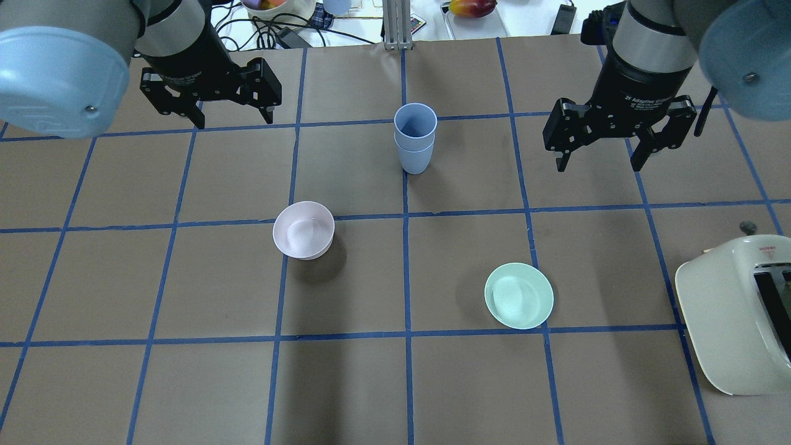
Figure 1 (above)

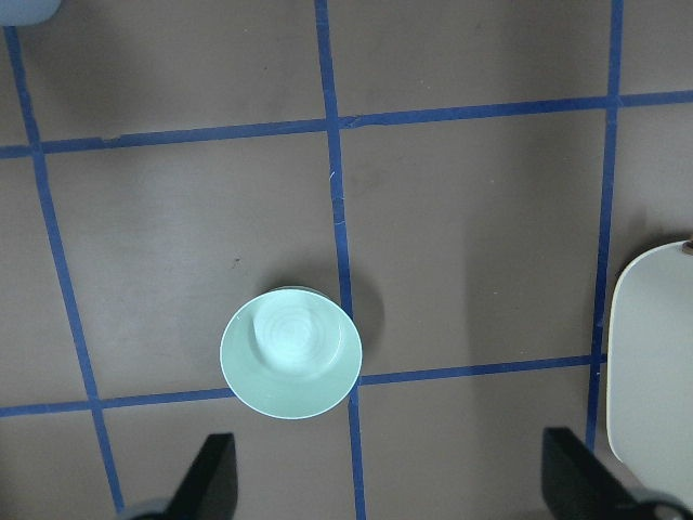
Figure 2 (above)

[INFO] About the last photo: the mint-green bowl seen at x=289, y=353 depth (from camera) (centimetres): 46
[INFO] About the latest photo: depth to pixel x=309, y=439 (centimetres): 49
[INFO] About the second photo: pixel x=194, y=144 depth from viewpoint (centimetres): 41
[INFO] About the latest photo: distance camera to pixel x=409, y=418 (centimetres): 49
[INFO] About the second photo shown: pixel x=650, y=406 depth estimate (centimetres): 49
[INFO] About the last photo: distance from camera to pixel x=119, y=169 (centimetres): 42
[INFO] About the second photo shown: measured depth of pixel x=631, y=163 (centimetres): 43
